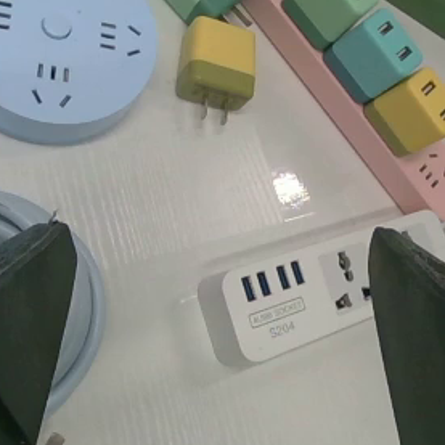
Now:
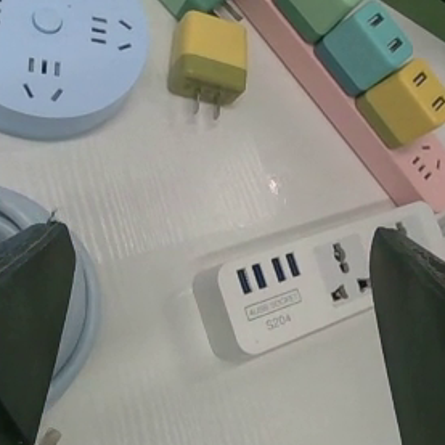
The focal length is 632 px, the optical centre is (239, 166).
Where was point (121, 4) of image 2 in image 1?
[130, 9]
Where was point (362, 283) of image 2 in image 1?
[366, 291]
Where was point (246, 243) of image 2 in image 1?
[251, 250]
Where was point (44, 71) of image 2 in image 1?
[52, 77]
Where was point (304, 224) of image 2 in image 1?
[309, 231]
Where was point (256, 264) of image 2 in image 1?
[260, 271]
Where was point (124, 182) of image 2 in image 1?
[131, 187]
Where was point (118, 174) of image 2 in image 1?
[125, 179]
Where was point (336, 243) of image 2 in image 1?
[341, 251]
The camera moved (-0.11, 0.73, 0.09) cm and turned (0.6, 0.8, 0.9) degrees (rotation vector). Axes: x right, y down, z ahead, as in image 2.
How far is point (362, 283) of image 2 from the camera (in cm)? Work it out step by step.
In image 1: (366, 291)
Lens distortion: small
With the camera's turn undone = (366, 291) rotated by (-0.6, -0.8, -0.9) degrees = (359, 296)
Parallax in y = 296 − 283 = 13 px
Pixels from centre = 296 − 166 = 130 px
Depth = (focal length × move down − pixels from centre × move ahead) ÷ parallax = (632 × 0.73 − 130 × 0.09) ÷ 13 = (461.36 − 11.7) ÷ 13 = 449.66 ÷ 13 = 34.6 cm
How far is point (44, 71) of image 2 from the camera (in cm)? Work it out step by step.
In image 1: (52, 77)
Lens distortion: small
With the camera's turn undone = (52, 77) rotated by (-0.6, -0.8, -0.9) degrees = (41, 86)
Parallax in y = 86 − 71 = 15 px
Pixels from centre = 86 − 166 = -80 px
Depth = (focal length × move down − pixels from centre × move ahead) ÷ parallax = (632 × 0.73 − (-80) × 0.09) ÷ 15 = (461.36 − (-7.2)) ÷ 15 = 468.56 ÷ 15 = 31.2 cm
